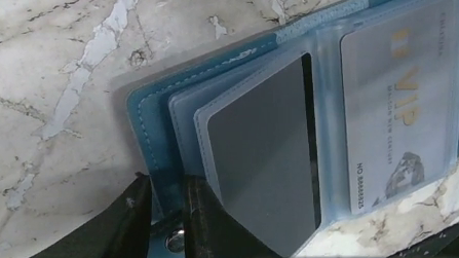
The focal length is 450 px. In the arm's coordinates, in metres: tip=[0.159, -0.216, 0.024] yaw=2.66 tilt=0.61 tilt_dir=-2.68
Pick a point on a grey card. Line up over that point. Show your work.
Grey card: at (256, 127)
Spot straight below the gripper: (163, 179)
Gap right in the picture ≈ 0.034 m
Gap up in the picture ≈ 0.015 m
Picture right, in the arm's axes = (cos(yaw), sin(yaw)) = (cos(2.66), sin(2.66)) = (-0.886, 0.463)
Picture up, in the arm's axes = (-sin(yaw), cos(yaw)) = (-0.463, -0.886)
Move = gap right × picture right + gap up × picture up = 0.034 × (-0.886, 0.463) + 0.015 × (-0.463, -0.886) = (-0.037, 0.002) m
Goal = tip + move = (0.159, -0.216) + (-0.037, 0.002) = (0.122, -0.214) m
Distance to move = √((-0.037)² + 0.002²) = 0.037 m
Lined up before moving (within 0.02 m)? 0.037 ≥ 0.02, so no
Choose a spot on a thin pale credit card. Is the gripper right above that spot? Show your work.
Thin pale credit card: at (400, 51)
Spot straight below the gripper: (163, 179)
Gap right in the picture ≈ 0.100 m
Gap up in the picture ≈ 0.036 m
Picture right, in the arm's axes = (cos(yaw), sin(yaw)) = (cos(2.66), sin(2.66)) = (-0.886, 0.463)
Picture up, in the arm's axes = (-sin(yaw), cos(yaw)) = (-0.463, -0.886)
Move = gap right × picture right + gap up × picture up = 0.100 × (-0.886, 0.463) + 0.036 × (-0.463, -0.886) = (-0.105, 0.014) m
Goal = tip + move = (0.159, -0.216) + (-0.105, 0.014) = (0.054, -0.202) m
Distance to move = √((-0.105)² + 0.014²) = 0.106 m
Lined up (within 0.02 m)? 0.106 ≥ 0.02, so no
